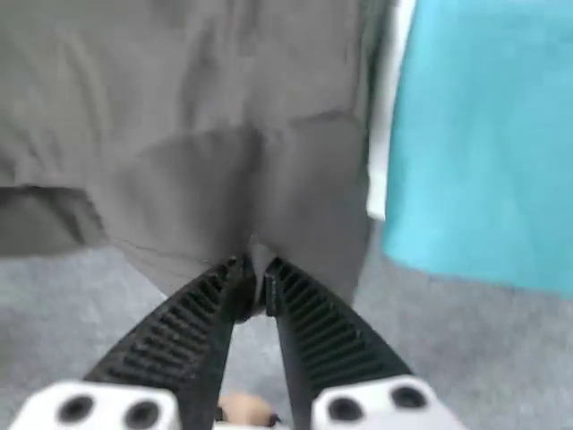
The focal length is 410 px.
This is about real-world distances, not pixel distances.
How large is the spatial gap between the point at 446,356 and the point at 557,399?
0.090 m

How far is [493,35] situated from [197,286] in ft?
0.556

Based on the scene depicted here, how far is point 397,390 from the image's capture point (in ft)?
0.256

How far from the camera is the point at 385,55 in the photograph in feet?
0.659

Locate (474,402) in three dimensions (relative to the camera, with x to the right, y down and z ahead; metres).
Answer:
(0.135, 0.135, 0.286)

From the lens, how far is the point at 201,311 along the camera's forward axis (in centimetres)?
10.3

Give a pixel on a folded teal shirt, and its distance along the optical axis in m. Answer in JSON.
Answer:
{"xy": [488, 134], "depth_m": 0.191}

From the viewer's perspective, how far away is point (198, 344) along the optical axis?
9.3cm

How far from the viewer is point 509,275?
0.680 feet

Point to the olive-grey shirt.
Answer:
(198,161)

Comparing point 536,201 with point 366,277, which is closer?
point 536,201

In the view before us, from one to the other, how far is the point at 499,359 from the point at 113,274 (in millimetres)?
262

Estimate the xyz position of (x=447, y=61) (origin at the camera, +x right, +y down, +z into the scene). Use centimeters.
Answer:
(7.5, -6.7, 18.5)

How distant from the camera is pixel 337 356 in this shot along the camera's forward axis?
0.091m

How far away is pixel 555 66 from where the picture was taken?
184 mm

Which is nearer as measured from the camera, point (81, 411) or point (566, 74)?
point (81, 411)

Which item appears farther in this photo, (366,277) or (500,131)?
(366,277)

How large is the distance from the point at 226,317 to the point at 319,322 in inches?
0.99

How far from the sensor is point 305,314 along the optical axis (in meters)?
0.107
